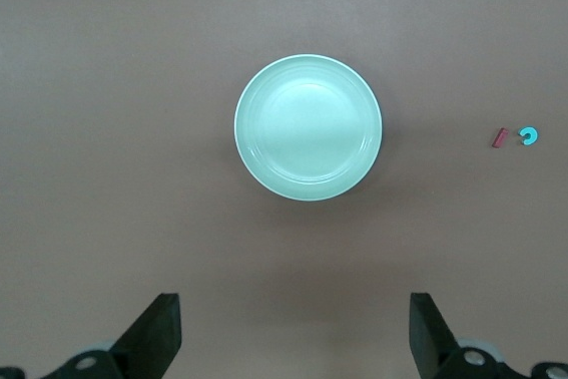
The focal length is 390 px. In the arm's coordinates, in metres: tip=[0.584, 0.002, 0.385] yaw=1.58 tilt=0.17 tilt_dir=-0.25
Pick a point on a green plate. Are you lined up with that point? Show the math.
Green plate: pixel (309, 127)
Going straight down, the gripper lands at: (325, 129)
Error right in the picture ≈ -0.023 m
Error up in the picture ≈ 0.003 m
Picture right, in the arm's axes = (cos(yaw), sin(yaw)) = (cos(1.58), sin(1.58)) = (-0.009, 1.000)
Picture up, in the arm's axes = (-sin(yaw), cos(yaw)) = (-1.000, -0.009)
Move = error right × picture right + error up × picture up = -0.023 × (-0.009, 1.000) + 0.003 × (-1.000, -0.009) = (-0.003, -0.023) m
New position = tip + move = (0.584, 0.002) + (-0.003, -0.023) = (0.581, -0.021) m
Distance to move = √((-0.003)² + (-0.023)²) = 0.023 m
Lined up (within 0.02 m)? 0.023 ≥ 0.02, so no
